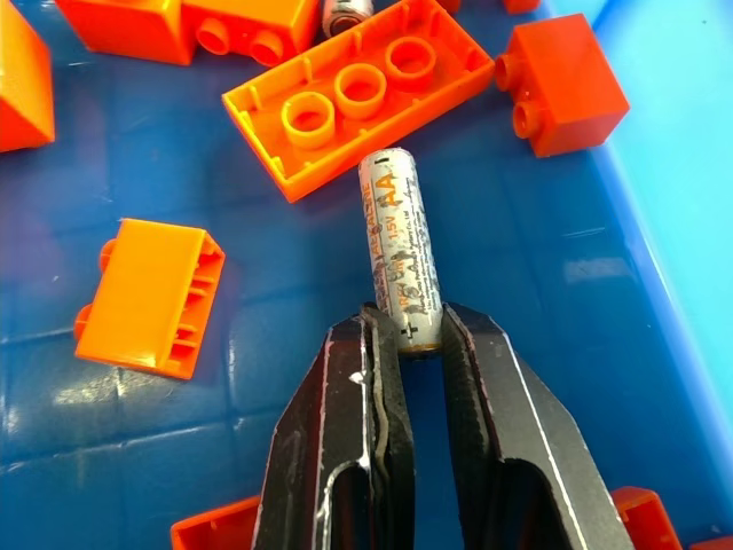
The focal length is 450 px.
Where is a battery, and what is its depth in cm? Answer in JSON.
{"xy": [400, 253], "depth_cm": 9.5}
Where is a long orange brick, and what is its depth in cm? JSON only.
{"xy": [364, 93], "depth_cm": 11.7}
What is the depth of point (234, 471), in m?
0.096
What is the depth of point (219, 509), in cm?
8.9
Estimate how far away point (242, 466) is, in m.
0.097
